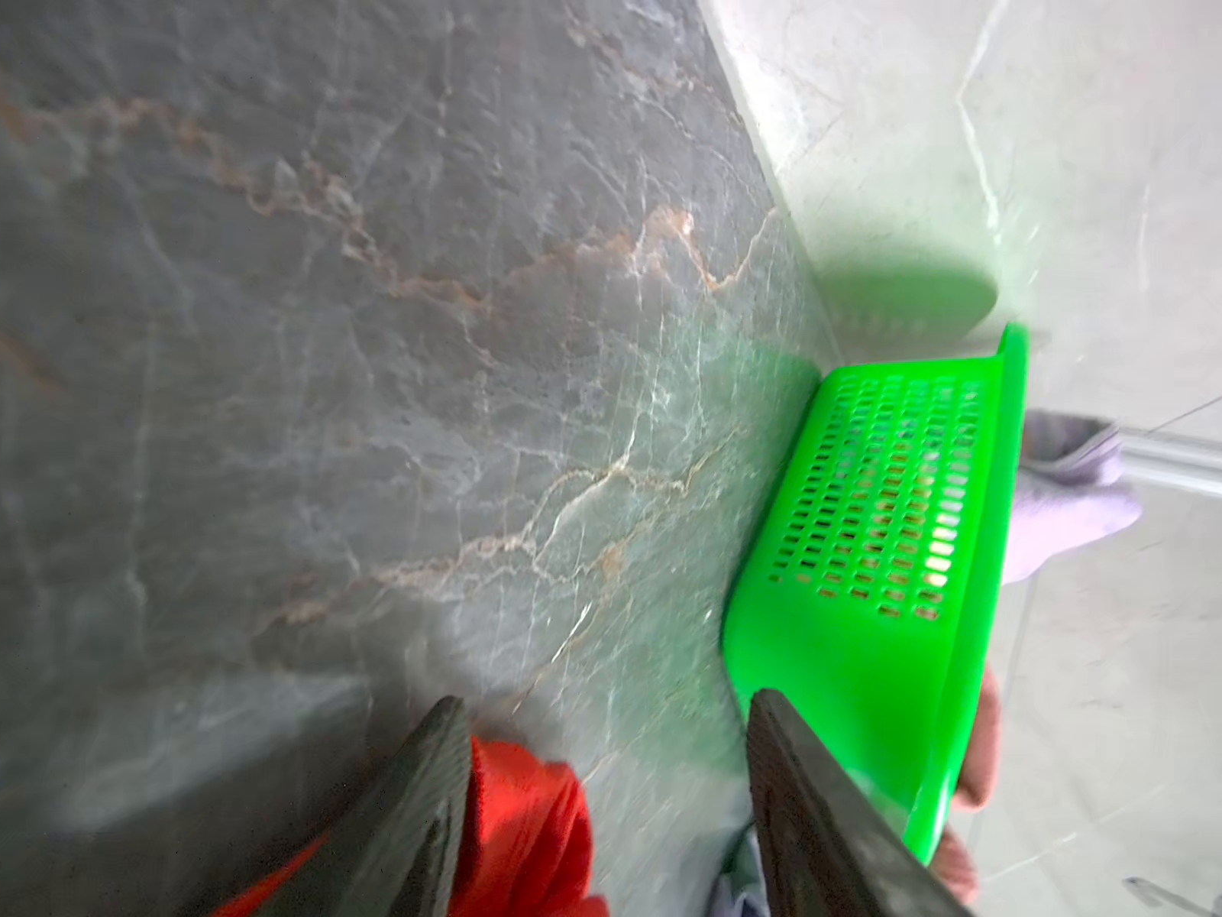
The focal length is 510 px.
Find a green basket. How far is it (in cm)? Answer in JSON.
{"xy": [864, 600], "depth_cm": 21.5}
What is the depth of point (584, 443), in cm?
12.8
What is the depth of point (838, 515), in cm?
24.8
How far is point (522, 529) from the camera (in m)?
0.116
